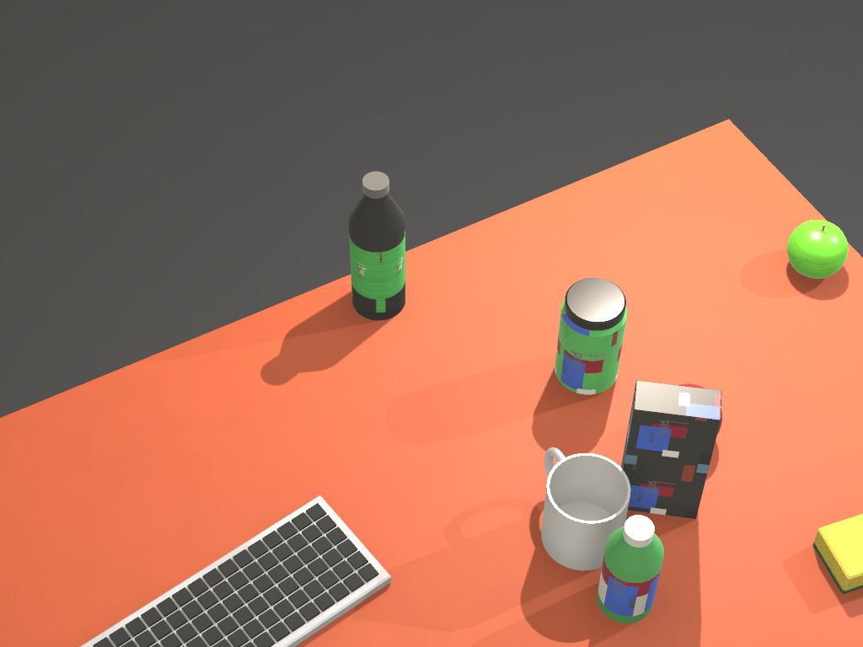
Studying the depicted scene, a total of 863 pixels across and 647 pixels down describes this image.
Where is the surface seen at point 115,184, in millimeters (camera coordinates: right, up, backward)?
(-589, 260, -3033)

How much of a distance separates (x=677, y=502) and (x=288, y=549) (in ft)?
1.39

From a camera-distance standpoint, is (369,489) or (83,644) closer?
(83,644)

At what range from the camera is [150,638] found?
166.8cm

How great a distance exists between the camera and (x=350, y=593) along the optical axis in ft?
5.60

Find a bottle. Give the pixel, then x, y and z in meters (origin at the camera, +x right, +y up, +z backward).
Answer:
(630, 571), at (0.199, -0.248, -1.626)

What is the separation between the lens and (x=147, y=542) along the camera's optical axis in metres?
1.76

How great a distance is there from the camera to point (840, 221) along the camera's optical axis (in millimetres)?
2989

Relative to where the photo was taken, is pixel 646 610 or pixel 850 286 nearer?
pixel 646 610

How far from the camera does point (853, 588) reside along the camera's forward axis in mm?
1725

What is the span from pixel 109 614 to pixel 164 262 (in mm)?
1285

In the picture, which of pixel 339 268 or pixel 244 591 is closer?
pixel 244 591

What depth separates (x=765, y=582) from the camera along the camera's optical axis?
5.692 ft

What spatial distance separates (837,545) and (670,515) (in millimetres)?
180

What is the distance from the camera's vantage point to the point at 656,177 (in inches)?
83.25

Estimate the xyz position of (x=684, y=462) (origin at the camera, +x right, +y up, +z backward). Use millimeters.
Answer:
(266, -146, -1706)

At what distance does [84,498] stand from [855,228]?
5.566ft

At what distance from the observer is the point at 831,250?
195.8 cm
